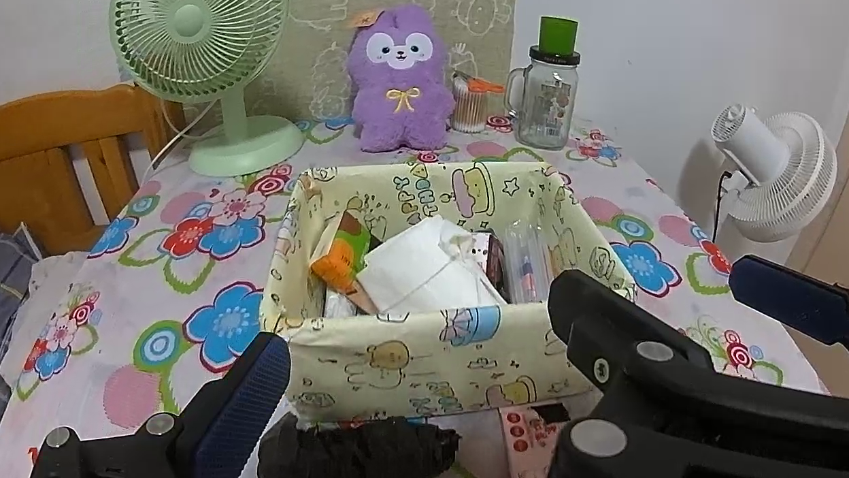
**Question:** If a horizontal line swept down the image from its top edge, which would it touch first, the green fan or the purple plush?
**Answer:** the green fan

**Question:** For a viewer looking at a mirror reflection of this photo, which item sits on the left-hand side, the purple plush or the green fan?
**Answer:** the purple plush

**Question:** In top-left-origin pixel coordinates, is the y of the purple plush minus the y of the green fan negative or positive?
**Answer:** positive

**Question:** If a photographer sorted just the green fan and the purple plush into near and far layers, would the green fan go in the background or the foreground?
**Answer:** the foreground

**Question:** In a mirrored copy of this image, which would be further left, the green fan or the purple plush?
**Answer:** the purple plush

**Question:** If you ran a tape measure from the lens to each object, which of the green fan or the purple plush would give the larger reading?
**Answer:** the purple plush

